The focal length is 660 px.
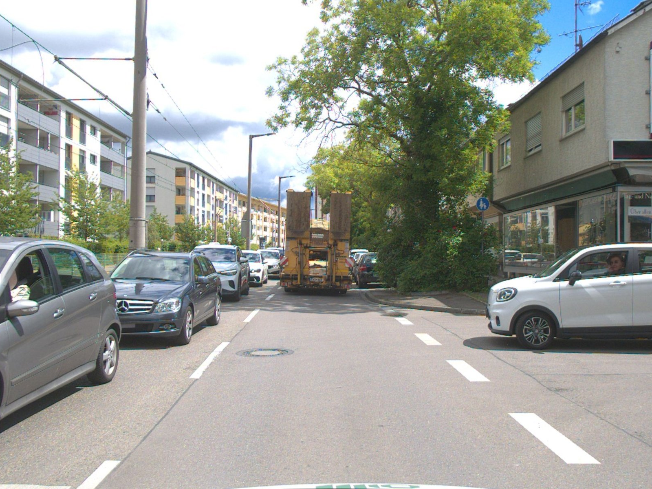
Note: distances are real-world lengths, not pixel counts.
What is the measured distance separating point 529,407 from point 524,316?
3.97m

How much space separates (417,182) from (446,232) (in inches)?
76.7

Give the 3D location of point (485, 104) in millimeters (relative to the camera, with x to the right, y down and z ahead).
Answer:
(4718, -3931, 19355)

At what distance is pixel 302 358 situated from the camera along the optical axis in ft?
31.8

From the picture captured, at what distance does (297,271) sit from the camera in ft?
74.1

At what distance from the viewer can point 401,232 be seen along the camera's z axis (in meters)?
22.5

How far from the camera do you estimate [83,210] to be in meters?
52.8

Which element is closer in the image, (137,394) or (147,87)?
(137,394)

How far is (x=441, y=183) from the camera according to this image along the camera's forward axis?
20.5 metres

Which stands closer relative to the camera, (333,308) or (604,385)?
(604,385)

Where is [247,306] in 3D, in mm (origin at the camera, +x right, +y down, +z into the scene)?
(-2215, 1665, 18558)

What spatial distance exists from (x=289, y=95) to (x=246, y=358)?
1529 cm

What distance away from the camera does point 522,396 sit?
6949 mm

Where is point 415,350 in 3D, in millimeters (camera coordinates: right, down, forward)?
(1407, 1583, 10344)

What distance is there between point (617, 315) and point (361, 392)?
4.34m

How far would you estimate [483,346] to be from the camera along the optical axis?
10.6 meters

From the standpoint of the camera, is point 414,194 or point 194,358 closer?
point 194,358

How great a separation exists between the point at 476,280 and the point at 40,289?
628 inches

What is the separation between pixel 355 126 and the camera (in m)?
26.4

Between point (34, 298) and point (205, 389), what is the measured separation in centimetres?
218

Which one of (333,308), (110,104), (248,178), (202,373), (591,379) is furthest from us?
(248,178)

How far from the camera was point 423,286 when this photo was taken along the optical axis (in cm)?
2131

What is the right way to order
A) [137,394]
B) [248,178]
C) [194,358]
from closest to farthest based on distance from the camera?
[137,394] < [194,358] < [248,178]
